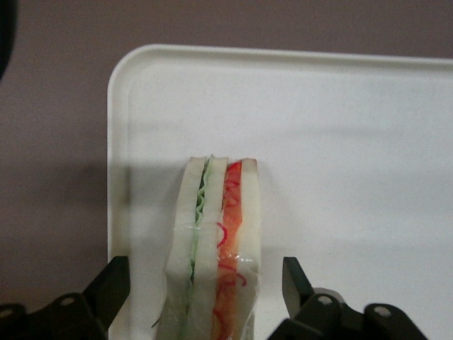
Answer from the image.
Question: Please estimate how far the cream tray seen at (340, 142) lies ahead of the gripper tips along its pointing axis. (Unit: millimetres)
Answer: around 50 millimetres

Question: Seen from my wrist camera, is the cream tray above or below my line, and how far (millimetres)?
Answer: up by 68 millimetres

Question: Can you tell me how I should move the hand, sideways, vertically and forward or back, to get to the sandwich (millimetres)?
Answer: right by 6 millimetres / up by 24 millimetres / back by 25 millimetres

Question: Does the cream tray appear on the left or right relative to the tool tip?
Answer: right

